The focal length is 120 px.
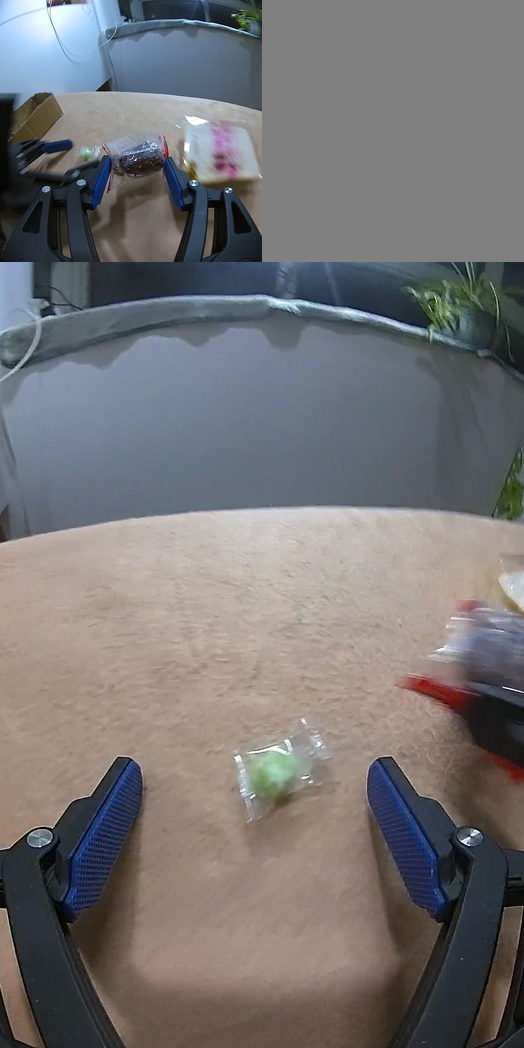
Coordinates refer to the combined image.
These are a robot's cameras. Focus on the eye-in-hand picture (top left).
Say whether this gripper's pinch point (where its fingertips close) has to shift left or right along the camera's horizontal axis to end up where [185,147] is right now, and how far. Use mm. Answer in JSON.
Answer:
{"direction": "right", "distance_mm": 51}

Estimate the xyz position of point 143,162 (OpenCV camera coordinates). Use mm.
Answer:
(11, 28, 107)

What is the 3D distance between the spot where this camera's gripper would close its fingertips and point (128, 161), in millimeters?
24

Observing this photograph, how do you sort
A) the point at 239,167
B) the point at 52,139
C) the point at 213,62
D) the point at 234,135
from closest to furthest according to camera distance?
the point at 239,167
the point at 234,135
the point at 52,139
the point at 213,62

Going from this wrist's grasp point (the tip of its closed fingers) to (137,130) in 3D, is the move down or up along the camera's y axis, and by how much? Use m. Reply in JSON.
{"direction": "up", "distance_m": 0.034}

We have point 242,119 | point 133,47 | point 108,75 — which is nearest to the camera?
point 242,119

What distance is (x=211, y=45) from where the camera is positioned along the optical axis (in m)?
0.385

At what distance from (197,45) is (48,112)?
2.124 ft

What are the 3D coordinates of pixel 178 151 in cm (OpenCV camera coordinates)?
(6.6, 2.9, 16.2)

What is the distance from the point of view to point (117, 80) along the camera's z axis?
2.471ft

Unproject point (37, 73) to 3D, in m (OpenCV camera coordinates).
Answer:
(-0.345, -0.204, 0.319)

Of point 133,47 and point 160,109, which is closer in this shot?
point 160,109

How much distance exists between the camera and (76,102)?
0.317m

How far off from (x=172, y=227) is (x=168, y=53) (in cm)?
65.8

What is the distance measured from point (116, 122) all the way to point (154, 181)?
0.126 metres

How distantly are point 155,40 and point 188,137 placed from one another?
22.95 inches

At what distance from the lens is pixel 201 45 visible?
411mm

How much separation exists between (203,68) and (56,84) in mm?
682

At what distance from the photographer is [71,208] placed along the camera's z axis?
0.166ft

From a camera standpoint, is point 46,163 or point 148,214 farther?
point 46,163

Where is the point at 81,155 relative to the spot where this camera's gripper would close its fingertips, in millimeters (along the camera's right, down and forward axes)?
(-88, 7, 59)

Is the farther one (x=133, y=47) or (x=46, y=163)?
(x=133, y=47)

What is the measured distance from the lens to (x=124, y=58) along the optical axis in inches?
24.37

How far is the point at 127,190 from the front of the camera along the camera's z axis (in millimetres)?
138

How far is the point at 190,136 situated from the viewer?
0.128 meters

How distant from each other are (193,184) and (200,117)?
161mm

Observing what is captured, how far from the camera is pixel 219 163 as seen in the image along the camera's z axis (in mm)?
100
